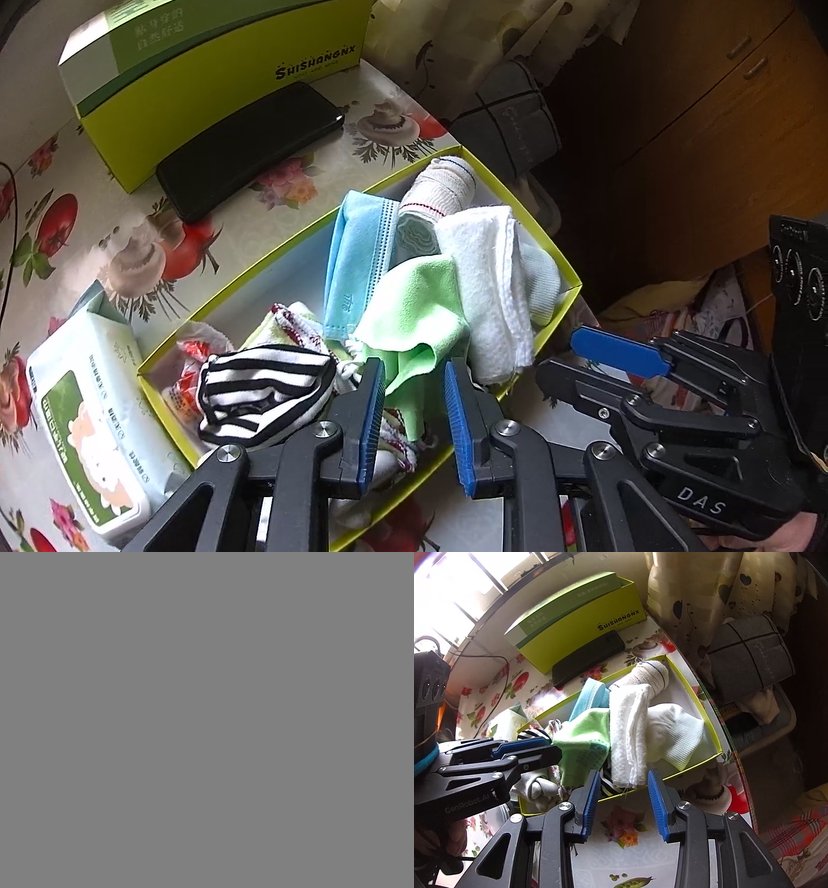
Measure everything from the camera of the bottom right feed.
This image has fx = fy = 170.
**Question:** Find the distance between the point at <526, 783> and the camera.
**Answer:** approx. 17.8 cm

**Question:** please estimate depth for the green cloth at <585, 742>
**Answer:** approx. 17.0 cm

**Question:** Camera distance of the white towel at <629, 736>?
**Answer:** approx. 15.5 cm

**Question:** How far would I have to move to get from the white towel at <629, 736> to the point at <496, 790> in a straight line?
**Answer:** approx. 12.0 cm

